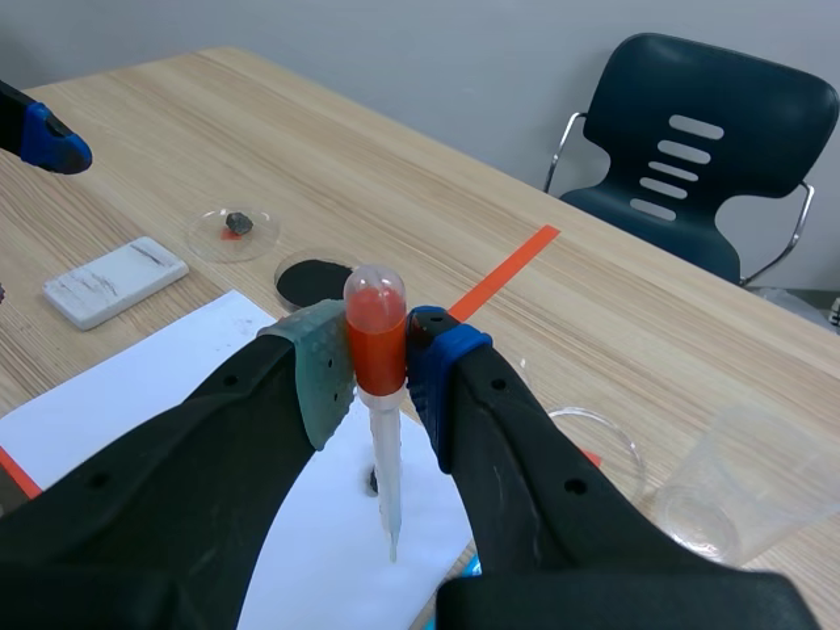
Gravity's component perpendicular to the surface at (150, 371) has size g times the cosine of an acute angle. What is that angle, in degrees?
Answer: 0
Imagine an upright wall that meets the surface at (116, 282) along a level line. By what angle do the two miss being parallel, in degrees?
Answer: 90
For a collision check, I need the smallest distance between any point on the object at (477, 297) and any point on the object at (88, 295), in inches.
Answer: 10
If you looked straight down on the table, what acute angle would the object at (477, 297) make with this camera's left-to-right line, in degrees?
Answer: 52
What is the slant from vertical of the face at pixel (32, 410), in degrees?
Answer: 90
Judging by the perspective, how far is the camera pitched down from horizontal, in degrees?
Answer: 45
